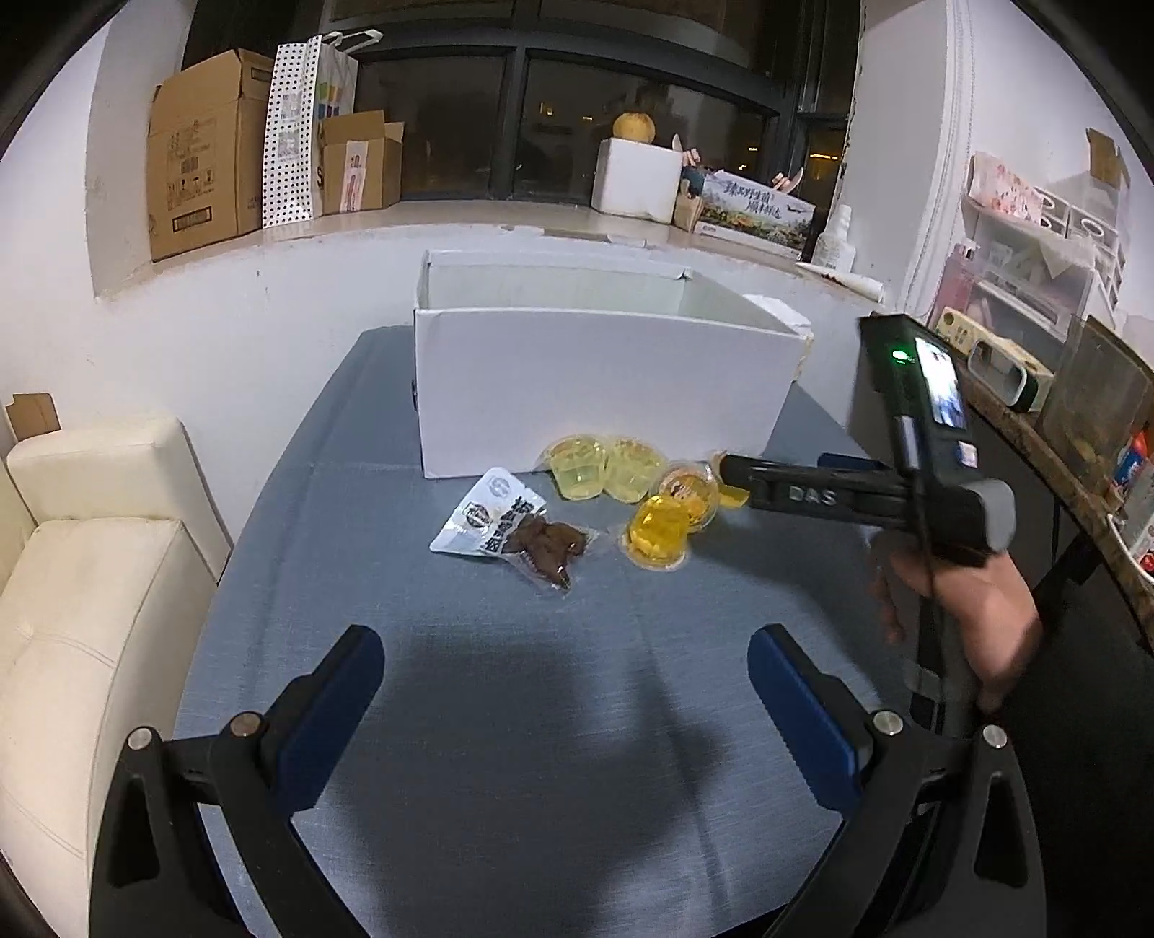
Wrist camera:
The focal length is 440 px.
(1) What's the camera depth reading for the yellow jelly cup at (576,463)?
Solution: 11.5 inches
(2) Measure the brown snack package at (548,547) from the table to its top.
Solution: 0.6 inches
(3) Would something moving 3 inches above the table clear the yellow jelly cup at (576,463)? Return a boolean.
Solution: True
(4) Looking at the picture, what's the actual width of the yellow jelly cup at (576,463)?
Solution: 1.5 inches
